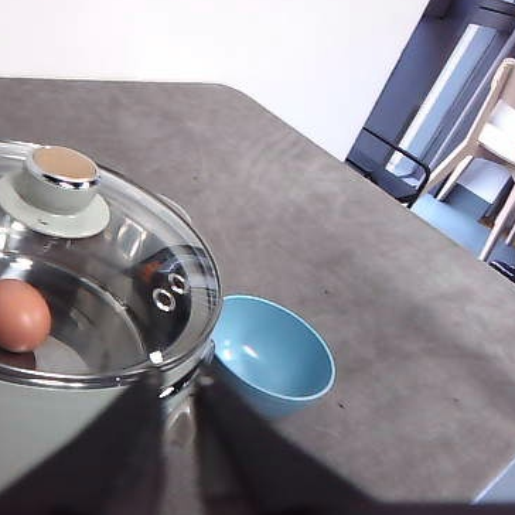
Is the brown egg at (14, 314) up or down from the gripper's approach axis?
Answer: down
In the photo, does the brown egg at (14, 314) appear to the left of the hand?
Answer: yep
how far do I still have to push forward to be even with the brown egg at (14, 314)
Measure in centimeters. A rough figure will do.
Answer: 27
